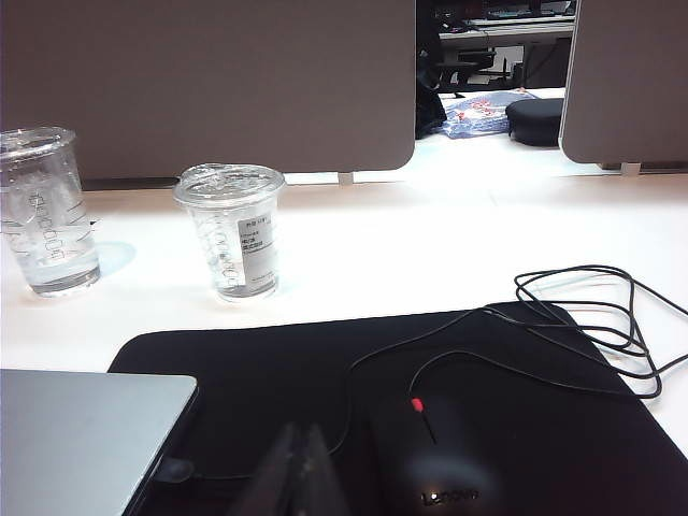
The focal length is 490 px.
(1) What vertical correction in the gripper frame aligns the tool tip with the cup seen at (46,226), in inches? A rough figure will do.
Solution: down 5 in
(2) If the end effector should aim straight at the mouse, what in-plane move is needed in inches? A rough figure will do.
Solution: right 2 in and down 5 in
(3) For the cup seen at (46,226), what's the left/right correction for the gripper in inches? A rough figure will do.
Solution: left 11 in
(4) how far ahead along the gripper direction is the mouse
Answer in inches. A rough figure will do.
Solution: roughly 3 in
